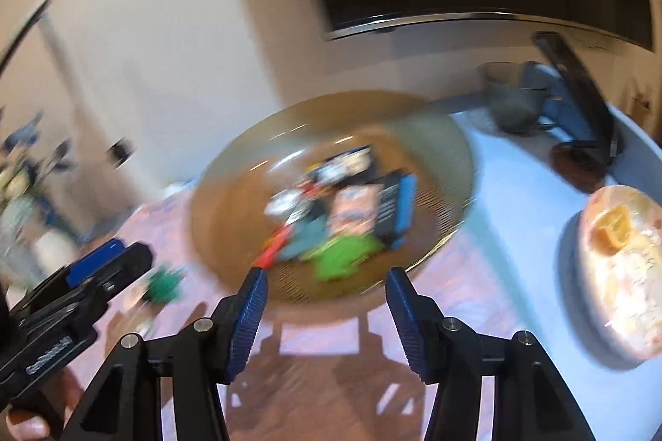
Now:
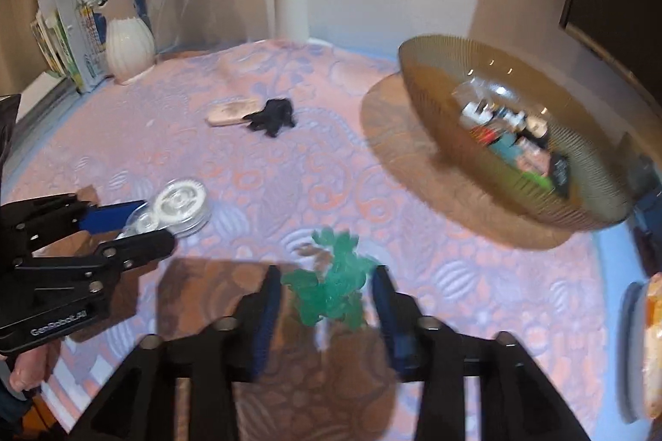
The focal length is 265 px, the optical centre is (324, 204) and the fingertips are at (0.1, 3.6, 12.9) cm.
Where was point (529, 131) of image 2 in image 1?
[349, 174]
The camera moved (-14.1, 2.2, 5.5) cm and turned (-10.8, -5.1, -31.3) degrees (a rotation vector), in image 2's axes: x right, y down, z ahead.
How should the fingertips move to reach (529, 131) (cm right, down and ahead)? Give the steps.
Same point in image 1: (349, 174)
Lens distortion: too large to triangulate
Depth ~ 20.5 cm
Right of the camera ~ 21.2 cm
Down from the camera ~ -7.6 cm
From the fingertips = (right, down, depth) - fingertips = (21.2, -7.6, 20.5) - (0.1, 3.6, 12.9) = (21.1, -11.2, 7.6) cm
Between the fingers? no
